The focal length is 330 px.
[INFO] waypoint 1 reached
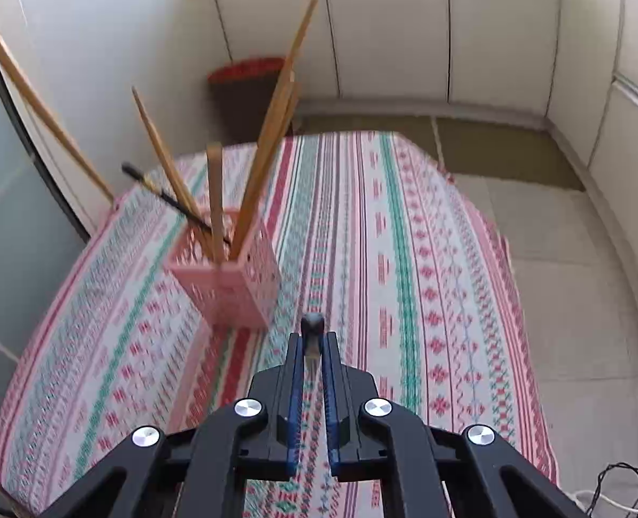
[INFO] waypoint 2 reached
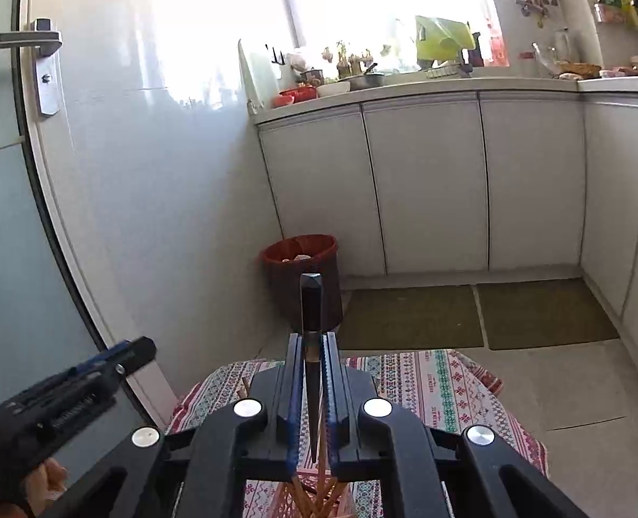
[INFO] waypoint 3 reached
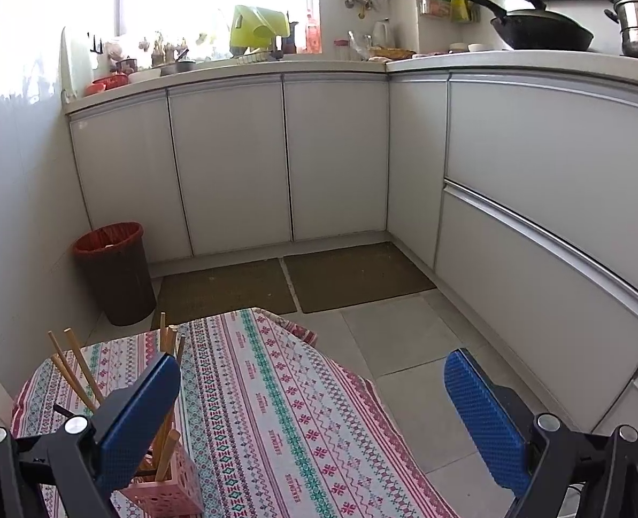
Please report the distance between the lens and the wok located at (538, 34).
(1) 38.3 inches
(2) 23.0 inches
2
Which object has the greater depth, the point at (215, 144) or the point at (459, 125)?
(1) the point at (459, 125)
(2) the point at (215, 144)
2
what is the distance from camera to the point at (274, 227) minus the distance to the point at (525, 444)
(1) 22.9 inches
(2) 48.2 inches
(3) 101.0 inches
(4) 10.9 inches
2
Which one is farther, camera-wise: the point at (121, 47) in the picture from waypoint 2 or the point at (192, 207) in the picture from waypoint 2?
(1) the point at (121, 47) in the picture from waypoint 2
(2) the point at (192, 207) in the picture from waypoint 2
2
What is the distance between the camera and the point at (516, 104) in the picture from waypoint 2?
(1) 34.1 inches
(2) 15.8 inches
1
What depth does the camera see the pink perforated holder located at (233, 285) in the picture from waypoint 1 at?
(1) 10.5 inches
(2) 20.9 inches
1
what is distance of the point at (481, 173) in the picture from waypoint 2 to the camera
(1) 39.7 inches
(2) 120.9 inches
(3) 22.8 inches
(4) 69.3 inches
1
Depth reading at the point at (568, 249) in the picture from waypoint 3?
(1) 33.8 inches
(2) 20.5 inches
2
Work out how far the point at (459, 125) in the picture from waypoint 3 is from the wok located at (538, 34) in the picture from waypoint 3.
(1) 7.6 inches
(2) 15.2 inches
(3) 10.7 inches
2
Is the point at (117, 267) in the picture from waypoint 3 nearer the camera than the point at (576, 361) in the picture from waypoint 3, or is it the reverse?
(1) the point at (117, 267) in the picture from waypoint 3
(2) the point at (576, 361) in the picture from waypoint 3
2
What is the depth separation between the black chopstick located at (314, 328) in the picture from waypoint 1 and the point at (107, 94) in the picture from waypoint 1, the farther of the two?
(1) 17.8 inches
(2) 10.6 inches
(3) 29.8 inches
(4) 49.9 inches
1
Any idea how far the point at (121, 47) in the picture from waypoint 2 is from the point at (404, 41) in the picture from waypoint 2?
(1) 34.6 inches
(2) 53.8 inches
2
